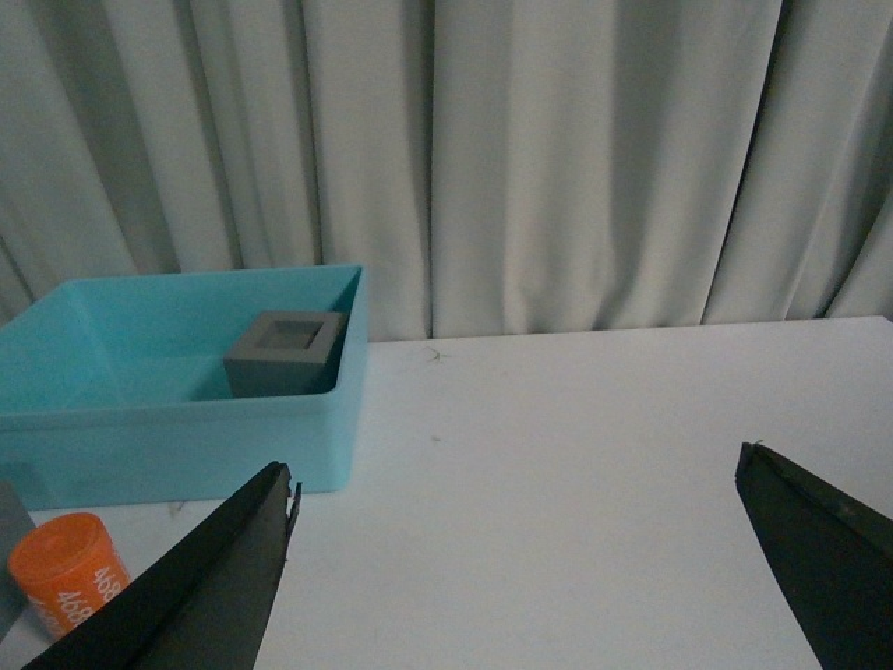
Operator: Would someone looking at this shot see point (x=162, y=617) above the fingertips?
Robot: no
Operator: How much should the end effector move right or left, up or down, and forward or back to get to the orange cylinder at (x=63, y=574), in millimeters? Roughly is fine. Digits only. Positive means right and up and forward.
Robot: [-217, -190, 119]
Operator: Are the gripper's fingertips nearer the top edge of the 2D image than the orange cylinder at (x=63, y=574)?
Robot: yes
